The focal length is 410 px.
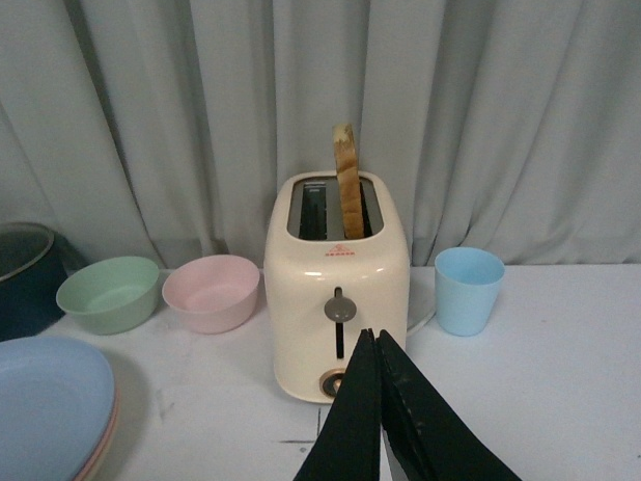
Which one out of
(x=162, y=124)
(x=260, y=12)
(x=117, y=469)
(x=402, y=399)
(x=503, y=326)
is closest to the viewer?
(x=402, y=399)

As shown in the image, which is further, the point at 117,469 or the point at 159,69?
the point at 159,69

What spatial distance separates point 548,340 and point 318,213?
298 millimetres

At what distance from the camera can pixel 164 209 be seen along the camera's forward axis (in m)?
0.535

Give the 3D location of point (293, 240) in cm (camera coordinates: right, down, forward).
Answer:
(-2.4, 0.0, 35.6)

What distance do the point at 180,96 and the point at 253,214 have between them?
16.2 centimetres

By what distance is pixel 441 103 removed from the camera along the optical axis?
0.456 metres

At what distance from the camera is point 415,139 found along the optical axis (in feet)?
1.494

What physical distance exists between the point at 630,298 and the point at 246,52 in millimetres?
550

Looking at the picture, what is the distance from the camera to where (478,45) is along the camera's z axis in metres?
0.424

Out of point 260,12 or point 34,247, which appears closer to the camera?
point 260,12

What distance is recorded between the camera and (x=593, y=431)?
0.367 meters

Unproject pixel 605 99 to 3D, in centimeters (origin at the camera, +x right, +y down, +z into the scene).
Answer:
(31.2, -15.4, 44.6)

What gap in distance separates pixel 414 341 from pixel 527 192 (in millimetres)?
232

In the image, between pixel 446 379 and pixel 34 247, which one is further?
pixel 34 247

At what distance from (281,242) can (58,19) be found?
31.5cm

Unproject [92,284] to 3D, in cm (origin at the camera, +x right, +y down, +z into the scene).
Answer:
(-29.4, 5.6, 53.1)

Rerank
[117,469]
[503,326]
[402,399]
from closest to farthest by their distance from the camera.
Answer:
[402,399] → [117,469] → [503,326]

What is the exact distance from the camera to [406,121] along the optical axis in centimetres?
44.6

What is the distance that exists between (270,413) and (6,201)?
0.440 meters

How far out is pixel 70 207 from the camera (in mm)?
524

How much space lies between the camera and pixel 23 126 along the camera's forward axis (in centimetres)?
45.6

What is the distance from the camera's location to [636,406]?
15.25 inches
